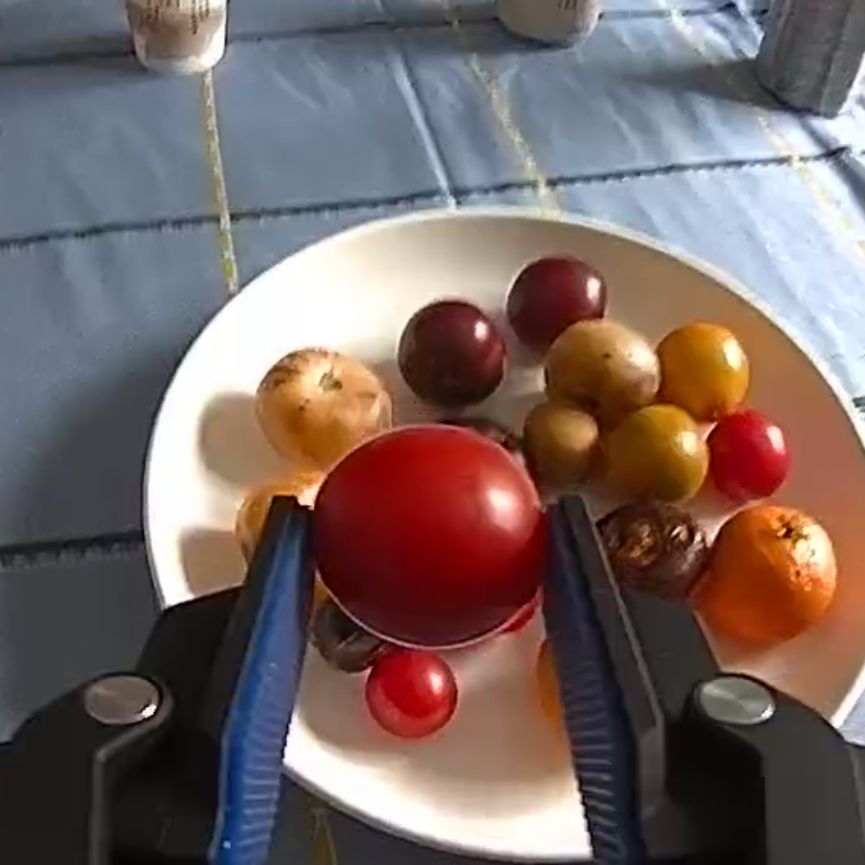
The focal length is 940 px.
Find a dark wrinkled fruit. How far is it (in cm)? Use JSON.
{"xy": [660, 545], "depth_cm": 28.2}
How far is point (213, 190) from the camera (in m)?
0.444
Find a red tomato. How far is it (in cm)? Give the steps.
Position in the image: (424, 525)
Edges: (314, 536), (544, 536)
Size in the image = 544 - 314 = 230 px
Physical size ≈ 2.9 cm
Distance = focal length · physical size / size in the image = 940 · 2.9 / 230 = 11.9 cm
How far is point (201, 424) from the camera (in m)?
0.311
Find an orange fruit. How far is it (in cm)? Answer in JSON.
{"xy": [770, 580], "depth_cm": 27.0}
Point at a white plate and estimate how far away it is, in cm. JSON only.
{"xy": [483, 785], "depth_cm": 24.7}
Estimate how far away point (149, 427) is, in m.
0.345
